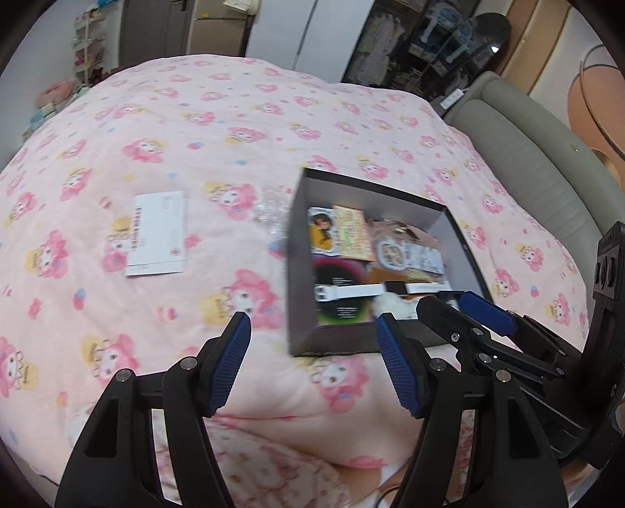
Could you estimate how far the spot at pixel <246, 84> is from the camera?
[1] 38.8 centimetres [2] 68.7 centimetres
[2] 68.7 centimetres
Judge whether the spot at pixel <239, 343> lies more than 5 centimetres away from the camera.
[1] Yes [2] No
[1] Yes
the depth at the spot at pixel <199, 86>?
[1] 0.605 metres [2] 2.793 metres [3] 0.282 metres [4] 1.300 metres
[1] 0.605 metres
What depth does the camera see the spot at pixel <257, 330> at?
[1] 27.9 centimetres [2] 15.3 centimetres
[1] 27.9 centimetres
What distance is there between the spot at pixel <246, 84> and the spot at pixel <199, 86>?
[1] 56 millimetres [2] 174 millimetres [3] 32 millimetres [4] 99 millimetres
[2] 174 millimetres
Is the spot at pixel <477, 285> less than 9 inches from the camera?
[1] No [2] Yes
[1] No
